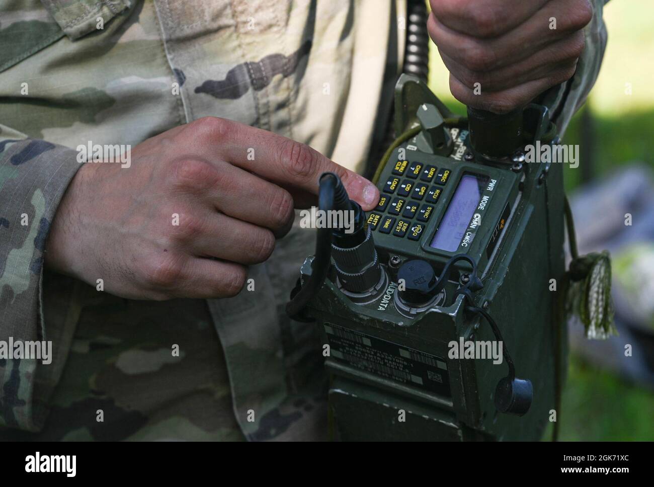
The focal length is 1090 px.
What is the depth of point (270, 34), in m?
0.70
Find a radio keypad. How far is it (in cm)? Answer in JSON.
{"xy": [401, 203], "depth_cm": 65.1}
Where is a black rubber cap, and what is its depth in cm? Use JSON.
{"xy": [416, 281], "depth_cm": 60.5}
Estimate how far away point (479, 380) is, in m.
0.62
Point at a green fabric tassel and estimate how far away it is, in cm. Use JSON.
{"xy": [592, 294], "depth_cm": 73.5}
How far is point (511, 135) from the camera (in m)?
0.65
